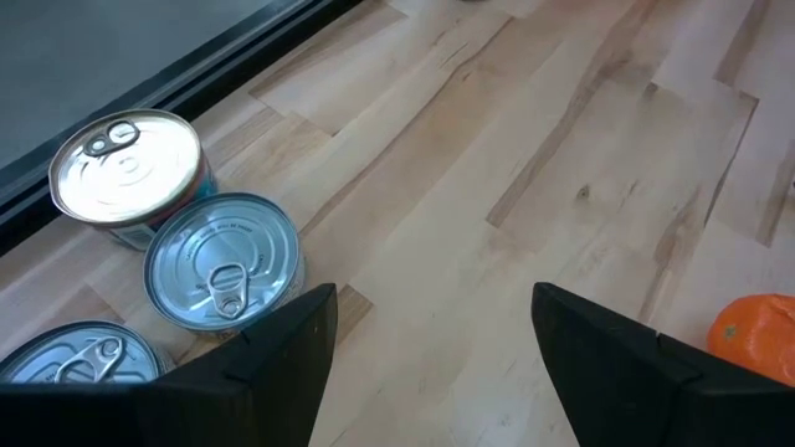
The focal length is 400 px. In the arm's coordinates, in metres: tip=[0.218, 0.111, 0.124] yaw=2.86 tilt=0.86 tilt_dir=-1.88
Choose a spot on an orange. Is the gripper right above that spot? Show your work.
Orange: at (752, 330)
Spot straight below the gripper: (410, 378)
Gap right in the image ≈ 0.180 m
Gap up in the image ≈ 0.019 m
Image right, in the arm's axes = (cos(yaw), sin(yaw)) = (cos(2.86), sin(2.86)) = (-0.961, 0.278)
Image up, in the arm's axes = (-sin(yaw), cos(yaw)) = (-0.278, -0.961)
Move = gap right · image right + gap up · image up = 0.180 · (-0.961, 0.278) + 0.019 · (-0.278, -0.961) = (-0.178, 0.032) m
New position = tip + move = (0.218, 0.111) + (-0.178, 0.032) = (0.040, 0.143) m
Length of the move = √((-0.178)² + 0.032²) = 0.181 m
Lined up (within 0.02 m)? 0.181 ≥ 0.02, so no
